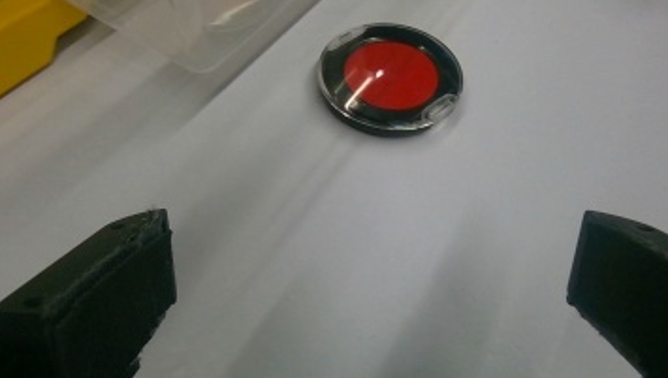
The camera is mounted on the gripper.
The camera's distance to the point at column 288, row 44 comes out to 19.9 cm.
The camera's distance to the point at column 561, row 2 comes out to 22.5 cm.
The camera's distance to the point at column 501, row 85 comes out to 18.9 cm.
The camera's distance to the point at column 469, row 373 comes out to 12.4 cm.
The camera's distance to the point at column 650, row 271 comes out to 7.1 cm.
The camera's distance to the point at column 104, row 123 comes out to 16.8 cm.
